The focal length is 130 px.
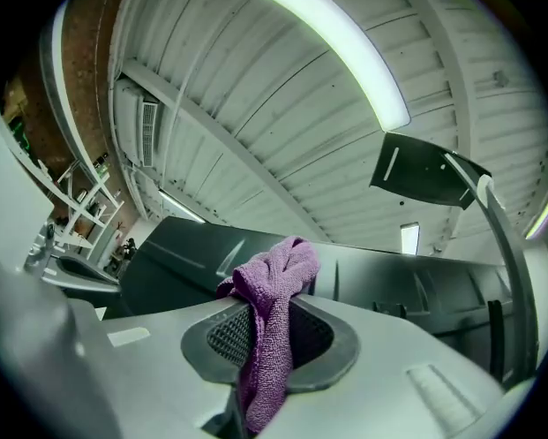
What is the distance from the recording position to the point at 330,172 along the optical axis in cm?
130.8

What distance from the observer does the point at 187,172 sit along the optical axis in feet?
6.425

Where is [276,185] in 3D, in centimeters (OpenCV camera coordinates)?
(3.2, -41.7, 158.3)

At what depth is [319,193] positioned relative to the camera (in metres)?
1.587

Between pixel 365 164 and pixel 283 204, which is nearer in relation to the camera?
pixel 365 164

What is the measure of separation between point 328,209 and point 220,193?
5.813 ft

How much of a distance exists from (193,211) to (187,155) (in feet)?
3.664

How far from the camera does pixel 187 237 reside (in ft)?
0.841

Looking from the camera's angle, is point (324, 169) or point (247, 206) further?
point (247, 206)

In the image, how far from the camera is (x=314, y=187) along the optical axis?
1536 millimetres

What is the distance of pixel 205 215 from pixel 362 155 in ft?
9.735

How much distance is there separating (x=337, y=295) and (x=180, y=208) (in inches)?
109.74

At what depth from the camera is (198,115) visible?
39.44 inches

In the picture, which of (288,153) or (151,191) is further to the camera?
(151,191)

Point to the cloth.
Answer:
[271, 306]

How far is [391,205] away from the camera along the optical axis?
131.3 cm

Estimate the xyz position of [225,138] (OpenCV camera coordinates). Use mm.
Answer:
(-489, -824, 1191)

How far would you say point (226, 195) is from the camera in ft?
7.219
